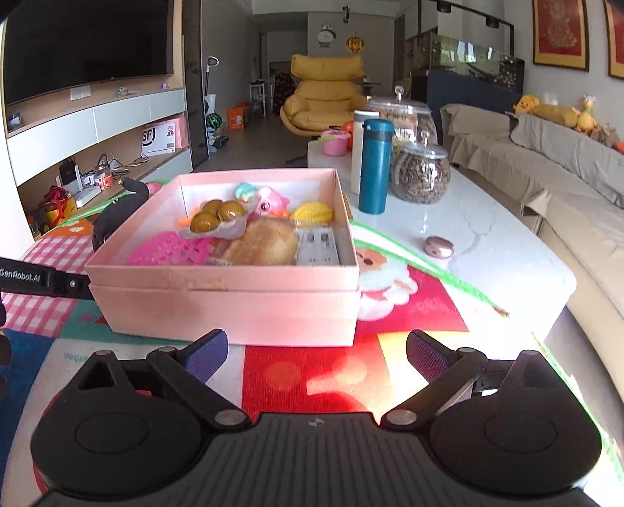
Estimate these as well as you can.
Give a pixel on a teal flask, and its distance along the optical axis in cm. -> (374, 167), 59.8cm
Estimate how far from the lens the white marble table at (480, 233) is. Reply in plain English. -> Depth: 59.8cm.
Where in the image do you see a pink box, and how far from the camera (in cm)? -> (226, 296), 17.2cm
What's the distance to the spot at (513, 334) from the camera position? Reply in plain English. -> 23.5cm or so.
